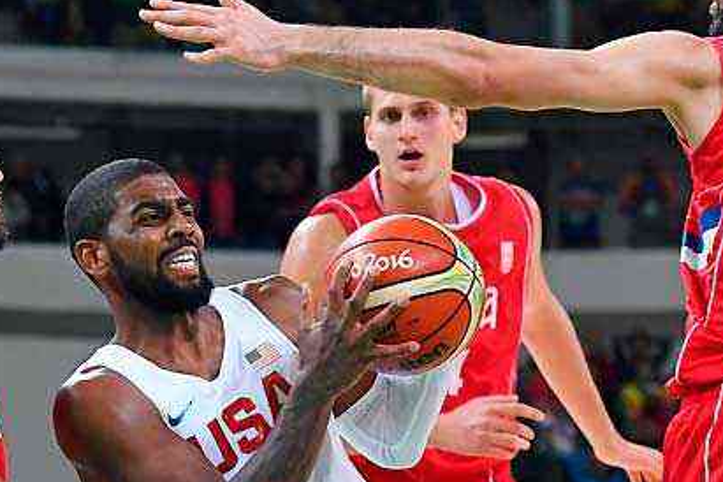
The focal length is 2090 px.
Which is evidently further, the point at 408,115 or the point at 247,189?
the point at 247,189

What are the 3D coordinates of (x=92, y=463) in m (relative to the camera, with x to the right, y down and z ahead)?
(-0.69, 0.57, 5.36)

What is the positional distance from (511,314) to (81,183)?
2.33m

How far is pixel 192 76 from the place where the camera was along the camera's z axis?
2417cm

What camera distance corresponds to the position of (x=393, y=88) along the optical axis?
5.18m

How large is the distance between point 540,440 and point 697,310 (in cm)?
1439

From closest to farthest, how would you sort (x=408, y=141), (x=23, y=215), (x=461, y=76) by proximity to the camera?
(x=461, y=76), (x=408, y=141), (x=23, y=215)

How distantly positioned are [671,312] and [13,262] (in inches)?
287

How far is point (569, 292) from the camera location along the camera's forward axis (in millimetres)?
23242

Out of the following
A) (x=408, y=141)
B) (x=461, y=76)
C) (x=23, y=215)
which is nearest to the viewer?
(x=461, y=76)

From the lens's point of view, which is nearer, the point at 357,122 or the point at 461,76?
the point at 461,76

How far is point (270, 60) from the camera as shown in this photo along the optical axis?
16.5 feet

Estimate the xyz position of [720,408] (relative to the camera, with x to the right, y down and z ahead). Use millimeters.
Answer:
(910, 426, 5323)

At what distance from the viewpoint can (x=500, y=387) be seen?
7.46 meters

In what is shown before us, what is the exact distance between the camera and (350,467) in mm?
5648

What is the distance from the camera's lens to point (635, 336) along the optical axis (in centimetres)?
2232

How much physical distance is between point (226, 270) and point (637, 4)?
6143mm

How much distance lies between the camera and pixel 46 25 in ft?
80.1

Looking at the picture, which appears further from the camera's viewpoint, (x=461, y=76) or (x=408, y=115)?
(x=408, y=115)

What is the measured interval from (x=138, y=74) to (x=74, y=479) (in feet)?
16.5

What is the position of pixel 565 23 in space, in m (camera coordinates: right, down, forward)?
(2.43, -2.59, 25.12)

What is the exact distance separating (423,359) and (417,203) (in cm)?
202

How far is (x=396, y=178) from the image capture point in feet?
24.3
